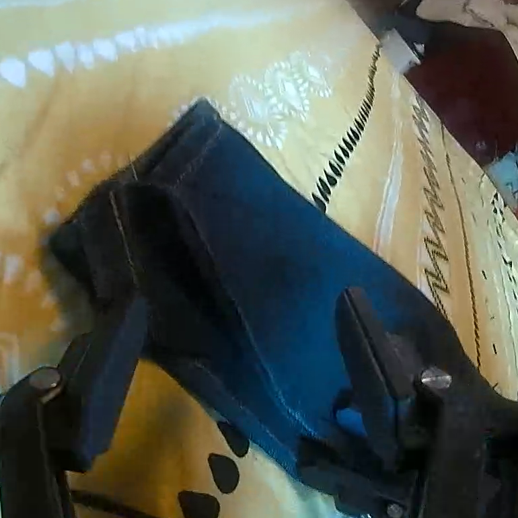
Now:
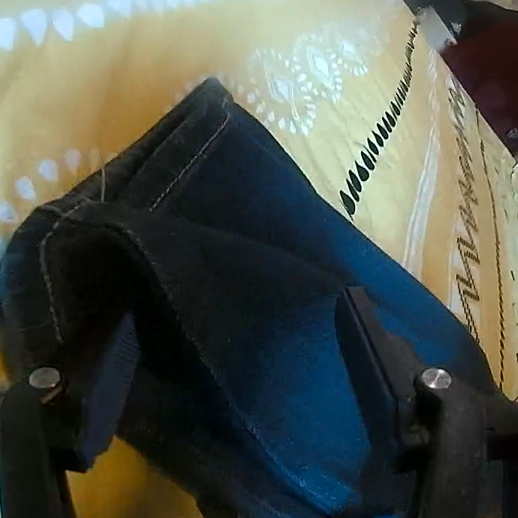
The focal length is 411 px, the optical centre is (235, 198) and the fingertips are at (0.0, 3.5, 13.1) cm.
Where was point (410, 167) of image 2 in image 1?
[375, 175]
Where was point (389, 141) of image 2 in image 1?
[355, 153]
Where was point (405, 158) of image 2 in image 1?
[370, 167]
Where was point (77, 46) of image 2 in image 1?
[97, 73]
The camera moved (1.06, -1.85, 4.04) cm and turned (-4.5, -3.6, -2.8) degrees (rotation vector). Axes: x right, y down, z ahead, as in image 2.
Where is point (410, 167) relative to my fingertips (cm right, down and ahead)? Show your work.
Match in image 1: (375, 175)
Lens distortion: too large to triangulate
Depth by eye ≈ 33.6 cm
Right of the camera ≈ 15.4 cm
Down from the camera ≈ -2.8 cm
From the fingertips = (right, down, depth) - fingertips = (15.4, -2.8, 33.6) - (0.0, 3.5, 13.1) = (15.4, -6.3, 20.5) cm
Would the fingertips close on that exact spot? no
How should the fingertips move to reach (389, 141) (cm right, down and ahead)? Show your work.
Match in image 1: (355, 153)
Lens distortion: too large to triangulate
Depth by eye ≈ 32.0 cm
Right of the camera ≈ 12.8 cm
Down from the camera ≈ -4.7 cm
From the fingertips = (right, down, depth) - fingertips = (12.8, -4.7, 32.0) - (0.0, 3.5, 13.1) = (12.8, -8.2, 18.9) cm
Would the fingertips close on that exact spot? no
